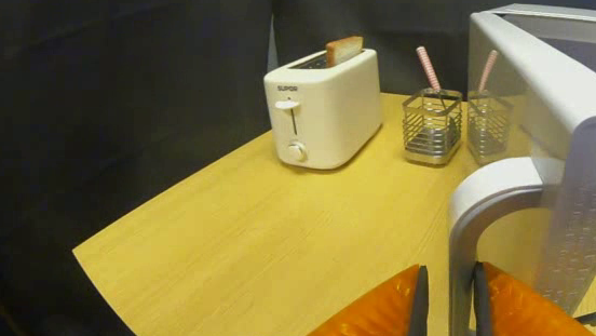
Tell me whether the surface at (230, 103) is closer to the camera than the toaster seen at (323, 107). no
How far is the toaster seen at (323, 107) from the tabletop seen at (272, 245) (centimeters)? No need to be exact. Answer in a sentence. A straight line from the toaster seen at (323, 107) to the tabletop seen at (272, 245) would be 22 cm long.
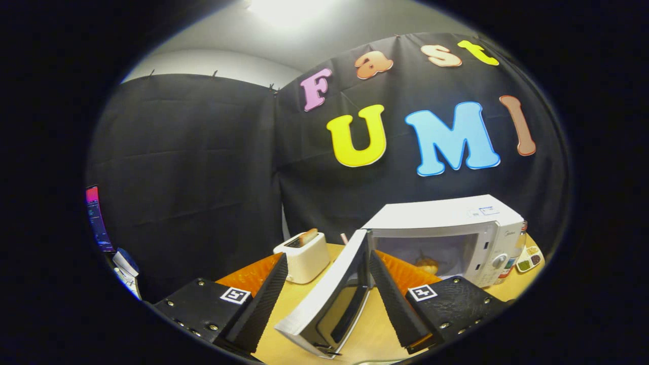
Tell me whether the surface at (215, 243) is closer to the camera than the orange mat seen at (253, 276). no
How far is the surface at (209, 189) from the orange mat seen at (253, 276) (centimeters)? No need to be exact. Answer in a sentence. A straight line from the surface at (209, 189) to the orange mat seen at (253, 276) would be 79 cm long.
